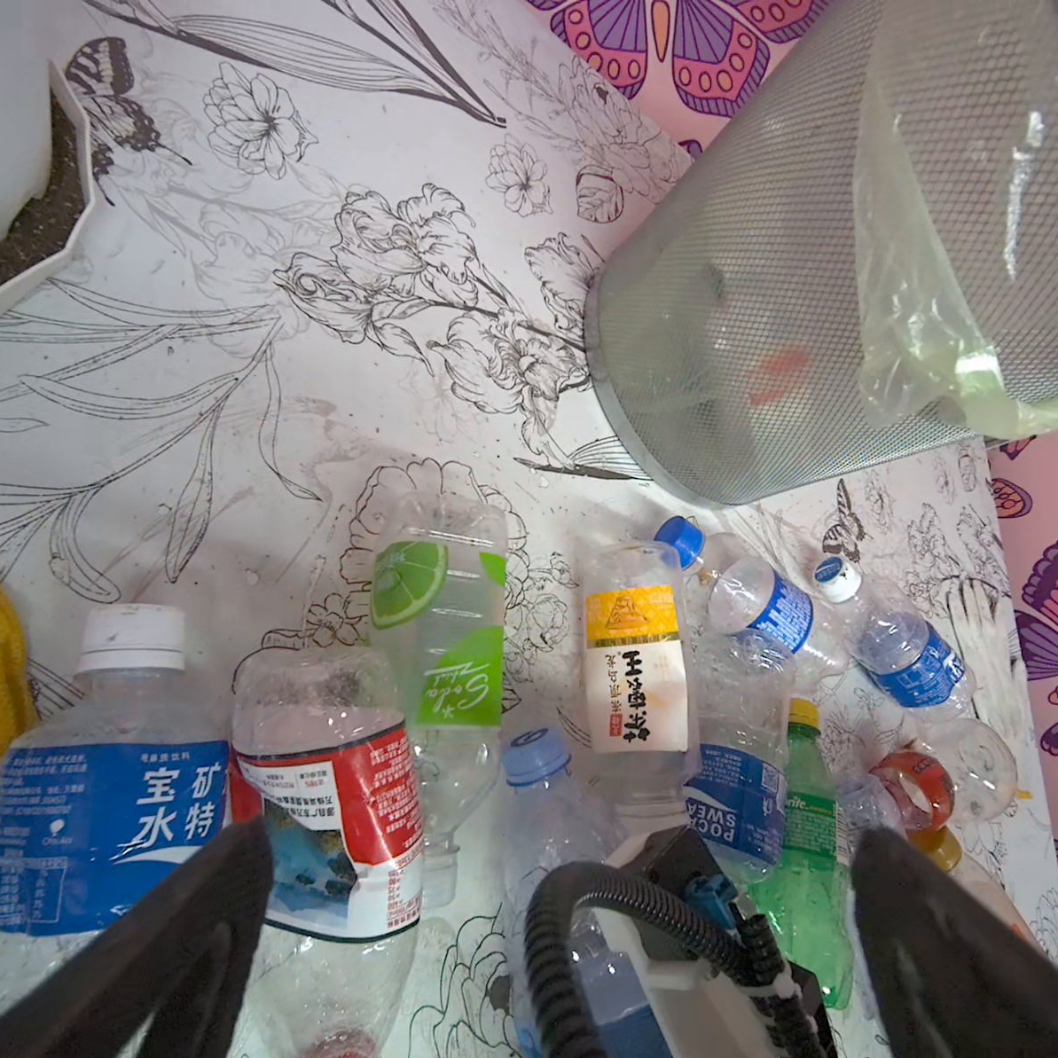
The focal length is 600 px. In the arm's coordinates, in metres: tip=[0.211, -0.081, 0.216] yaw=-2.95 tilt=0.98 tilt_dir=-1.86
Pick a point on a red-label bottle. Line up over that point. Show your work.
Red-label bottle: pixel (330, 793)
Spot straight below the gripper: (333, 810)
Offset right in the picture: about -0.002 m
Offset up in the picture: about 0.005 m
Picture right, in the arm's axes = (cos(yaw), sin(yaw)) = (cos(-2.95), sin(-2.95)) = (-0.982, -0.190)
Picture up, in the arm's axes = (-sin(yaw), cos(yaw)) = (0.190, -0.982)
Move = offset right * picture right + offset up * picture up = -0.002 * (-0.982, -0.190) + 0.005 * (0.190, -0.982) = (0.003, -0.005) m
Target = tip + move = (0.211, -0.081) + (0.003, -0.005) = (0.214, -0.086) m
Length of the move = sqrt(0.003^2 + (-0.005)^2) = 0.006 m
Lined up before the move (within 0.02 m)? 0.006 < 0.02, so yes
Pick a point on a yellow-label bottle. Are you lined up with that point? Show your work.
Yellow-label bottle: pixel (636, 664)
Spot straight below the gripper: (333, 810)
Offset right in the picture: about 0.156 m
Offset up in the picture: about 0.060 m
Picture right, in the arm's axes = (cos(yaw), sin(yaw)) = (cos(-2.95), sin(-2.95)) = (-0.982, -0.190)
Picture up, in the arm's axes = (-sin(yaw), cos(yaw)) = (0.190, -0.982)
Move = offset right * picture right + offset up * picture up = 0.156 * (-0.982, -0.190) + 0.060 * (0.190, -0.982) = (-0.142, -0.089) m
Target = tip + move = (0.211, -0.081) + (-0.142, -0.089) = (0.069, -0.170) m
Length of the move = sqrt((-0.142)^2 + (-0.089)^2) = 0.168 m
Lined up (within 0.02 m)? 0.168 >= 0.02, so no
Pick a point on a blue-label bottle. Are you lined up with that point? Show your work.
Blue-label bottle: pixel (109, 782)
Spot straight below the gripper: (333, 810)
Offset right in the picture: about -0.062 m
Offset up in the picture: about 0.009 m
Picture right, in the arm's axes = (cos(yaw), sin(yaw)) = (cos(-2.95), sin(-2.95)) = (-0.982, -0.190)
Picture up, in the arm's axes = (-sin(yaw), cos(yaw)) = (0.190, -0.982)
Move = offset right * picture right + offset up * picture up = -0.062 * (-0.982, -0.190) + 0.009 * (0.190, -0.982) = (0.063, 0.003) m
Target = tip + move = (0.211, -0.081) + (0.063, 0.003) = (0.274, -0.078) m
Length of the move = sqrt(0.063^2 + 0.003^2) = 0.063 m
Lined up (within 0.02 m)? 0.063 >= 0.02, so no
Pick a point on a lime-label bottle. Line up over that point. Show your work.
Lime-label bottle: pixel (444, 635)
Spot straight below the gripper: (333, 810)
Offset right in the picture: about 0.043 m
Offset up in the picture: about 0.062 m
Picture right, in the arm's axes = (cos(yaw), sin(yaw)) = (cos(-2.95), sin(-2.95)) = (-0.982, -0.190)
Picture up, in the arm's axes = (-sin(yaw), cos(yaw)) = (0.190, -0.982)
Move = offset right * picture right + offset up * picture up = 0.043 * (-0.982, -0.190) + 0.062 * (0.190, -0.982) = (-0.030, -0.069) m
Target = tip + move = (0.211, -0.081) + (-0.030, -0.069) = (0.181, -0.150) m
Length of the move = sqrt((-0.030)^2 + (-0.069)^2) = 0.075 m
Lined up before the move (within 0.02 m)? 0.075 >= 0.02, so no
